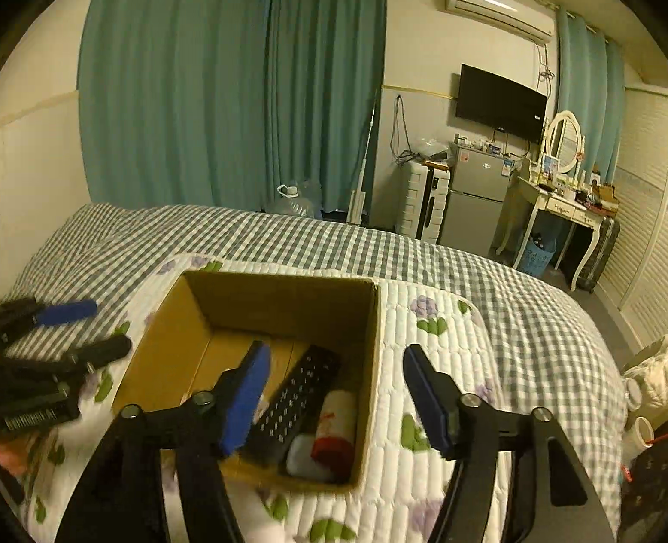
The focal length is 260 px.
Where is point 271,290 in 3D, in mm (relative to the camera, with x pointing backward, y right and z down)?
(-265, -63, 19)

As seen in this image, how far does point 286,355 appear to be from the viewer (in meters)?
0.301

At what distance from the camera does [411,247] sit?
469mm

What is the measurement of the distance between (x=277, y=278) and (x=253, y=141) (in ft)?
6.276

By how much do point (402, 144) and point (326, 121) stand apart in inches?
23.81

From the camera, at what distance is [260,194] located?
6.780 ft

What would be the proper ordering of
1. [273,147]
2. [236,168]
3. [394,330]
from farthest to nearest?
1. [273,147]
2. [236,168]
3. [394,330]

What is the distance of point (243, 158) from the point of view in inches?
66.56

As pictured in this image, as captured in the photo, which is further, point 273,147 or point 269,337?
point 273,147

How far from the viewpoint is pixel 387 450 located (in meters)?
0.214

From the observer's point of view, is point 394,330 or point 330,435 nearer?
point 330,435

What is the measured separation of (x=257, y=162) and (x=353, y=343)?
196.4cm

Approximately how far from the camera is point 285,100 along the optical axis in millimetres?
1767

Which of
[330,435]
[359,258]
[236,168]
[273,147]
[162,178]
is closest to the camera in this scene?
[330,435]

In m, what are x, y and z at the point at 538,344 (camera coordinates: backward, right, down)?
(-0.272, 0.279, 0.098)

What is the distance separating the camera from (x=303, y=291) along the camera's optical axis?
0.261 metres

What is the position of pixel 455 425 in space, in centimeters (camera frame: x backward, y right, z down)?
(-6.3, 3.6, 4.6)

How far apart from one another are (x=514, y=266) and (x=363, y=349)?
1.812 meters

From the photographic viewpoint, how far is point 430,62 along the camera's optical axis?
53.55 inches

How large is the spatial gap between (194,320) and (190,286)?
4.2 centimetres

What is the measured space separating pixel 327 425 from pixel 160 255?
0.407 meters

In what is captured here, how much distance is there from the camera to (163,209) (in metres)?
0.586

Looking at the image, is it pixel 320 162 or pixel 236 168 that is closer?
pixel 236 168
